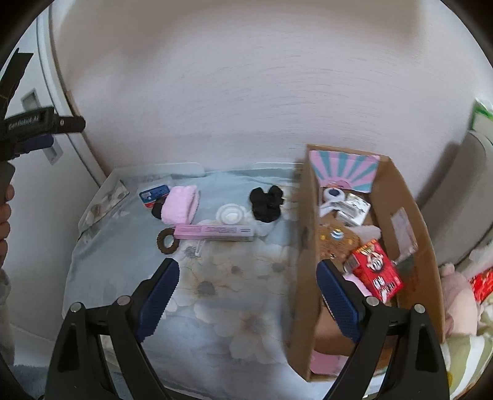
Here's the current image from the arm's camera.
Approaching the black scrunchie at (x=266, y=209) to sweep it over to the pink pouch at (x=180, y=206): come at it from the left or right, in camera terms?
right
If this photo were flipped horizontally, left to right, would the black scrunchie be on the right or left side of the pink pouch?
left
